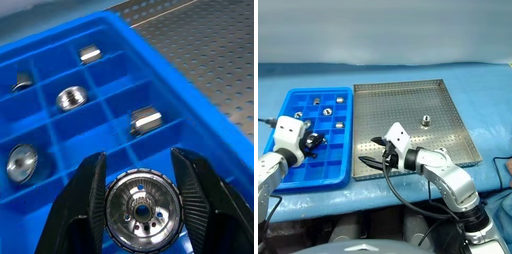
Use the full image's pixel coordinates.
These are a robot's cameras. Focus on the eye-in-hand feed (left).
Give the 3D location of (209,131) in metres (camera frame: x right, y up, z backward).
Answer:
(0.056, -0.004, -0.144)

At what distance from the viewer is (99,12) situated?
265mm

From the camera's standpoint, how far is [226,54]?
300mm

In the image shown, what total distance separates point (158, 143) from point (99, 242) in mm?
120

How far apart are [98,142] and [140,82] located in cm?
7.5

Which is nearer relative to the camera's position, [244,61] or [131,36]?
[131,36]

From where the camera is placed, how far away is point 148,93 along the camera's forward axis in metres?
0.220

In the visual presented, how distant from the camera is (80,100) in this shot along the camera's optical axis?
226mm

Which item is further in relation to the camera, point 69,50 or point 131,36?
point 69,50

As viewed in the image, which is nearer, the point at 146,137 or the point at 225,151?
the point at 225,151

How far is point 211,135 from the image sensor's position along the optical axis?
143 millimetres

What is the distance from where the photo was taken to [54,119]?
0.644 feet

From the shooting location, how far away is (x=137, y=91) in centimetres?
21.2

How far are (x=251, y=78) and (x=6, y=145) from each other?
0.292m

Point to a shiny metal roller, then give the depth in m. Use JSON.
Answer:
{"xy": [142, 210], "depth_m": 0.094}

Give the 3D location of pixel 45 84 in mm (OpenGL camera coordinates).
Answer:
(-90, 46, -227)

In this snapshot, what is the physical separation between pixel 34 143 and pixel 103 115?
7.3 cm

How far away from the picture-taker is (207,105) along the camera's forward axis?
0.152m
